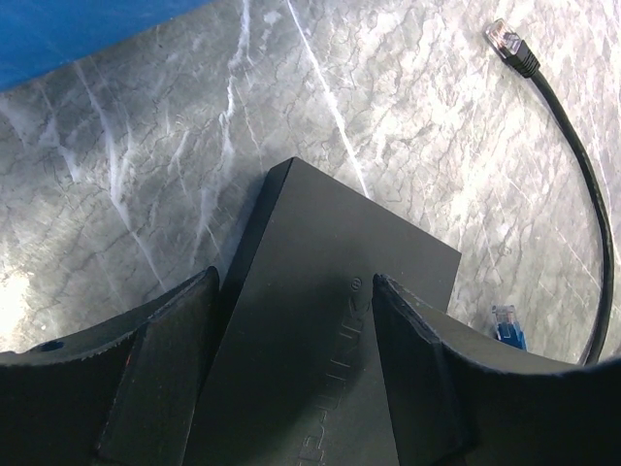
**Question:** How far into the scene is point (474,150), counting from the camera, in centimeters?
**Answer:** Point (474,150) lies at roughly 23 centimeters from the camera.

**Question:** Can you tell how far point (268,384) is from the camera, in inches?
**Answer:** Relative to the camera, point (268,384) sits at a depth of 5 inches.

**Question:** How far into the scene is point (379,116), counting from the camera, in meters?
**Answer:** From the viewpoint of this photo, point (379,116) is 0.20 meters away.

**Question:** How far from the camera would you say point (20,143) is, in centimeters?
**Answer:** Relative to the camera, point (20,143) sits at a depth of 13 centimeters.

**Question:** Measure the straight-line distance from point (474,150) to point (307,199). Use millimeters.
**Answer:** distance from point (474,150) to point (307,199) is roughly 139 millimeters

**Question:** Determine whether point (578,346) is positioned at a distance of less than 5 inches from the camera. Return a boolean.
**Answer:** false

